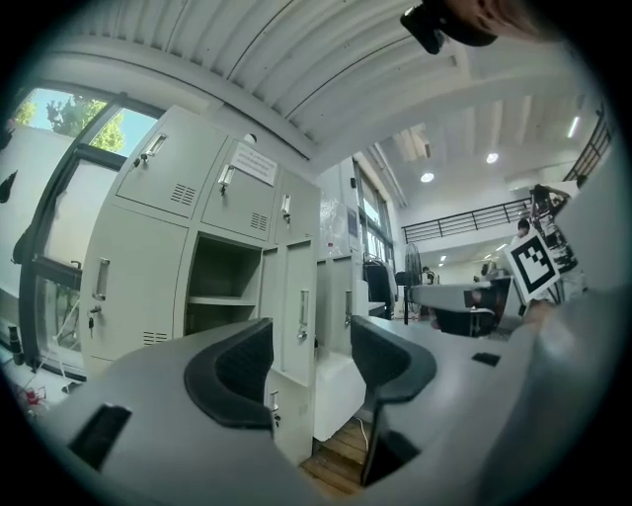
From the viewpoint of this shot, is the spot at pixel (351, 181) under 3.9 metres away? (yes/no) yes
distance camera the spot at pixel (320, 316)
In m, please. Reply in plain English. It's roughly 0.66 metres from the lens.
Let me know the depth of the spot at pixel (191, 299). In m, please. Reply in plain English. It's roughly 0.37 metres from the lens.
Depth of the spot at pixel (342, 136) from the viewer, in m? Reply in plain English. Estimated at 1.33 metres.
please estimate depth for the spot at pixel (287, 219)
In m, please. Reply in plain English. I'd say 0.69 metres.
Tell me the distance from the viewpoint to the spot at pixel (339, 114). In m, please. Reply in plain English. It's about 1.21 metres away.
